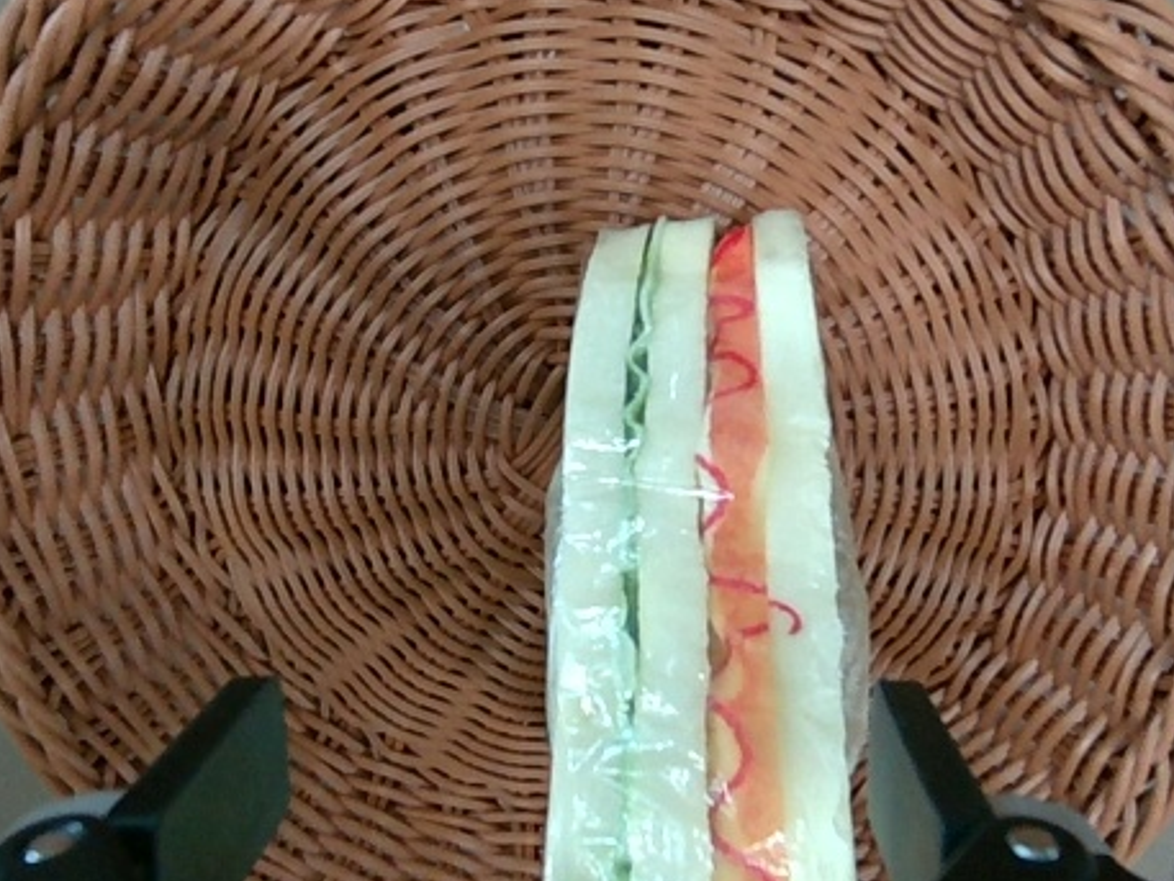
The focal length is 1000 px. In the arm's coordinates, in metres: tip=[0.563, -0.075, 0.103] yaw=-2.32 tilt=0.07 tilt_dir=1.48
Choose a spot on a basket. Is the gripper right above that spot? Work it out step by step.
Basket: pixel (217, 260)
Going straight down, the gripper lands at: (589, 678)
Error right in the image ≈ -0.100 m
Error up in the image ≈ 0.062 m
Image right, in the arm's axes = (cos(yaw), sin(yaw)) = (cos(-2.32), sin(-2.32)) = (-0.681, -0.732)
Image up, in the arm's axes = (-sin(yaw), cos(yaw)) = (0.732, -0.681)
Move = error right · image right + error up · image up = -0.100 · (-0.681, -0.732) + 0.062 · (0.732, -0.681) = (0.113, 0.031) m
New position = tip + move = (0.563, -0.075) + (0.113, 0.031) = (0.676, -0.044) m
Distance to move = √(0.113² + 0.031²) = 0.117 m
Lined up (within 0.02 m)? 0.117 ≥ 0.02, so no
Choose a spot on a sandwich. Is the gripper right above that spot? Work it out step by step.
Sandwich: pixel (692, 617)
Going straight down, the gripper lands at: (589, 678)
Error right in the image ≈ 0.017 m
Error up in the image ≈ 0.008 m
Image right, in the arm's axes = (cos(yaw), sin(yaw)) = (cos(-2.32), sin(-2.32)) = (-0.681, -0.732)
Image up, in the arm's axes = (-sin(yaw), cos(yaw)) = (0.732, -0.681)
Move = error right · image right + error up · image up = 0.017 · (-0.681, -0.732) + 0.008 · (0.732, -0.681) = (-0.006, -0.018) m
New position = tip + move = (0.563, -0.075) + (-0.006, -0.018) = (0.557, -0.093) m
Distance to move = √((-0.006)² + (-0.018)²) = 0.019 m
Lined up (within 0.02 m)? 0.019 < 0.02, so yes
